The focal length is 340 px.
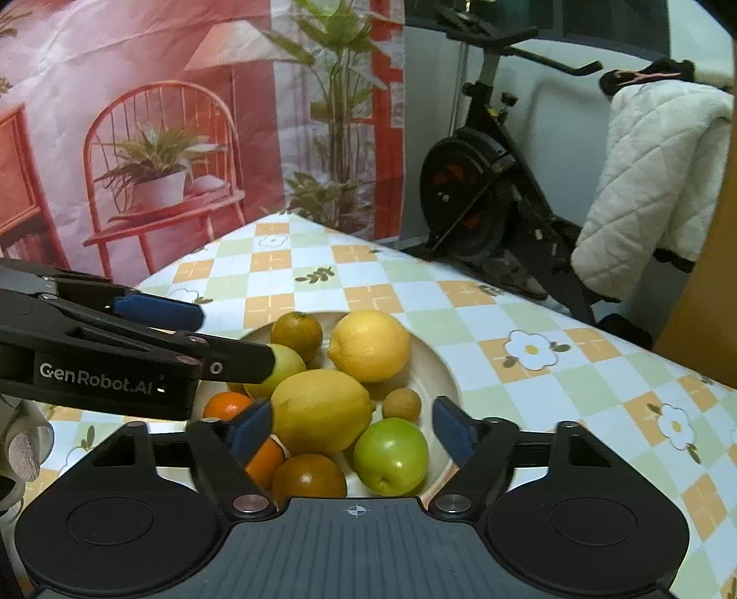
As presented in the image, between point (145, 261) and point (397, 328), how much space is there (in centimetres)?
84.8

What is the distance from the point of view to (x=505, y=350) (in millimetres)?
305

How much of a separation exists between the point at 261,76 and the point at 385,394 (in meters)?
0.824

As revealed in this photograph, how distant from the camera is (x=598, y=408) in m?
0.240

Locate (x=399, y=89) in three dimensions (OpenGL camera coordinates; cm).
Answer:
(13.3, 68.8, -83.8)

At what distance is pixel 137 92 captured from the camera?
0.552 meters

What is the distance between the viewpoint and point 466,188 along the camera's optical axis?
1.077 metres

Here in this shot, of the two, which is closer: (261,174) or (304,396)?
(304,396)

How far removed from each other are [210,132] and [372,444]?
83.9 centimetres

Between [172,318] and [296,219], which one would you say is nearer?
[172,318]

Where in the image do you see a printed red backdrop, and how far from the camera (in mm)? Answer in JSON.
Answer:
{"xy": [138, 115], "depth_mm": 590}

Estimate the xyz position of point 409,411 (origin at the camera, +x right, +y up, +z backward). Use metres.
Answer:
(0.037, -0.060, -0.225)

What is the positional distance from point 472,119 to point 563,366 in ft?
3.310

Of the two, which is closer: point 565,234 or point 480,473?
point 480,473

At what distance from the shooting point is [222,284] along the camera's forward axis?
404 mm

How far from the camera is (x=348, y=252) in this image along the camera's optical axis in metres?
0.455

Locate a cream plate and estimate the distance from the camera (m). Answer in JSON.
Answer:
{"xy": [438, 369], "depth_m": 0.258}

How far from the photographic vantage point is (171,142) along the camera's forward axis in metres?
0.675

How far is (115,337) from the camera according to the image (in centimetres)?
8.6

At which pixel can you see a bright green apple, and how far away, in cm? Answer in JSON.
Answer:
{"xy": [390, 456], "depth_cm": 18.1}
